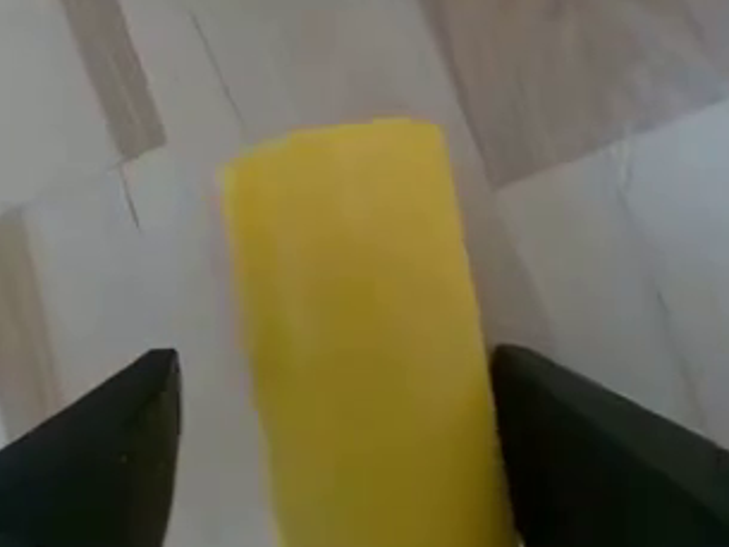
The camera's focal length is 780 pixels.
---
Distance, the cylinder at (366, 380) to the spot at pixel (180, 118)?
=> 5 cm
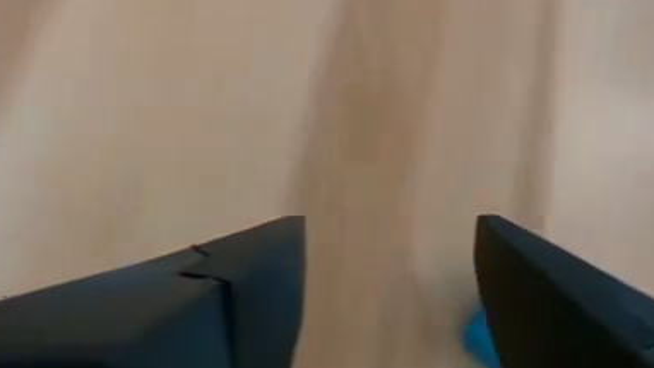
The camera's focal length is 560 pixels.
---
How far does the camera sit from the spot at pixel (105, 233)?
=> 17 cm
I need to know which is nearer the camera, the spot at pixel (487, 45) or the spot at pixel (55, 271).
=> the spot at pixel (55, 271)
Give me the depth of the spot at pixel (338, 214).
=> 20 cm
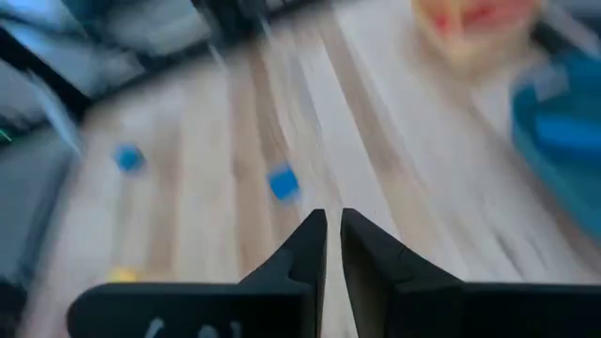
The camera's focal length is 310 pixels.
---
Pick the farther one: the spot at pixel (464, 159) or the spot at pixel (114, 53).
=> the spot at pixel (114, 53)
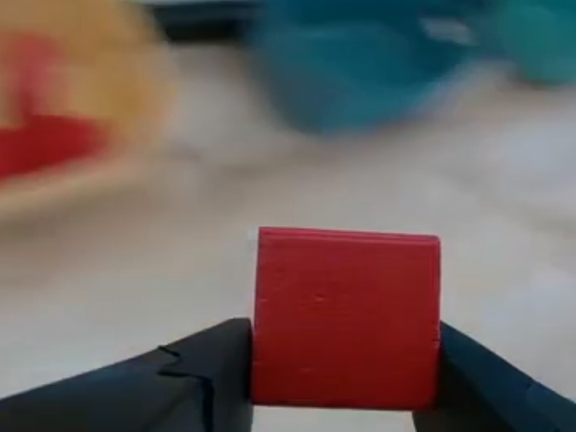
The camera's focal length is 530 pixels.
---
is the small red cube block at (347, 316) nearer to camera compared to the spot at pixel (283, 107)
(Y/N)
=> Y
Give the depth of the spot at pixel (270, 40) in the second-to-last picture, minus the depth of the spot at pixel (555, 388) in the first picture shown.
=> 47 cm
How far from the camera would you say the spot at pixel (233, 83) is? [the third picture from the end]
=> 19 cm
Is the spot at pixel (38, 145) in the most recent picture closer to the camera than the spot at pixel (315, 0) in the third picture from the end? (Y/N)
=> N
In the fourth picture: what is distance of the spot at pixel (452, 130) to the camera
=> 41 cm
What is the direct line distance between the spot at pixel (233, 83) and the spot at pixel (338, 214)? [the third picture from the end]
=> 6 cm
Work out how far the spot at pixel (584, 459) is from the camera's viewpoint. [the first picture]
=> 8 cm
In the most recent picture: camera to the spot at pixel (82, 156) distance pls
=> 25 cm
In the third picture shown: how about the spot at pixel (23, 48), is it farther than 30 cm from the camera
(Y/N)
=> Y
